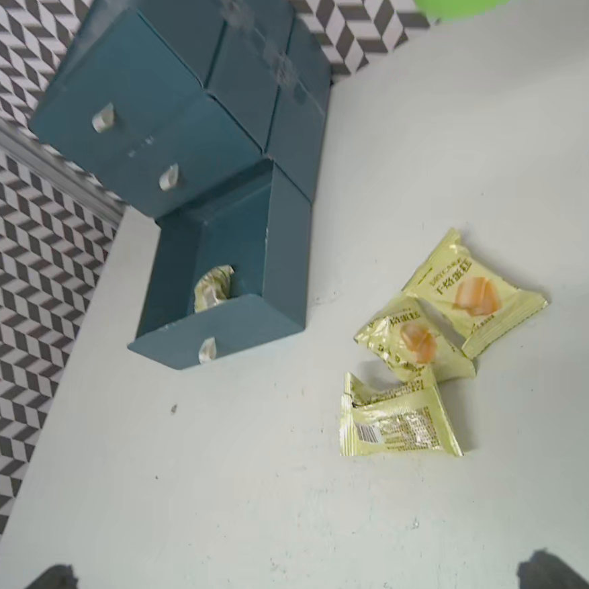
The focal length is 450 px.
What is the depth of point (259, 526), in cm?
34.5
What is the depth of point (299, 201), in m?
0.452
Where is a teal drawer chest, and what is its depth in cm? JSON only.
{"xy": [151, 99], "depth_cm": 39.3}
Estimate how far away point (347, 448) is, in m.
0.313
